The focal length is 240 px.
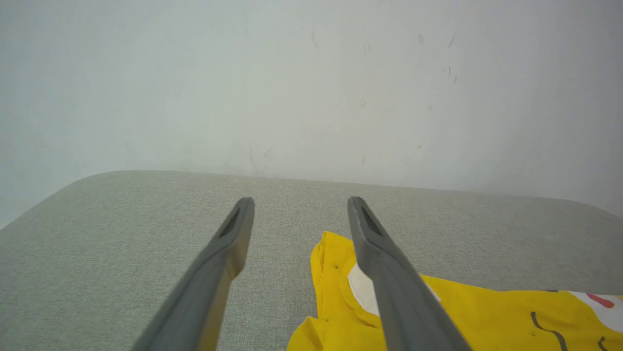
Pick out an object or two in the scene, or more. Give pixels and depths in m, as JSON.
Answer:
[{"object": "garment", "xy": [486, 312], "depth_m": 0.211}]

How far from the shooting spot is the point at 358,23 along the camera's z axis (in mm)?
443

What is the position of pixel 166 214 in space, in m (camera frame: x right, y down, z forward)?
(-0.188, 0.060, 0.309)

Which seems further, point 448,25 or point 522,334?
point 448,25

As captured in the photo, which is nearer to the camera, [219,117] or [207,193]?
[207,193]

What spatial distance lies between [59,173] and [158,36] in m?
0.452

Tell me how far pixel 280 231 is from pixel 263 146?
311 millimetres

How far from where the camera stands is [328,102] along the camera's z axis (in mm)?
518

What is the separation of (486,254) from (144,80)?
655mm

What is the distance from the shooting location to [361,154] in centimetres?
58.4

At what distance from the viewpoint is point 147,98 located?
19.72 inches

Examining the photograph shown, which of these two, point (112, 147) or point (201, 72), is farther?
point (112, 147)

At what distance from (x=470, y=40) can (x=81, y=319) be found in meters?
0.687

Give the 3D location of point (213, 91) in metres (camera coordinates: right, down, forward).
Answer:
(-0.203, -0.161, 0.499)

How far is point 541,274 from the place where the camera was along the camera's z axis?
0.268m

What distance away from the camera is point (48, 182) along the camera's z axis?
0.585 m

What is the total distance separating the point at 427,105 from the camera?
52.6 cm

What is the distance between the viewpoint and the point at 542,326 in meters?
0.203
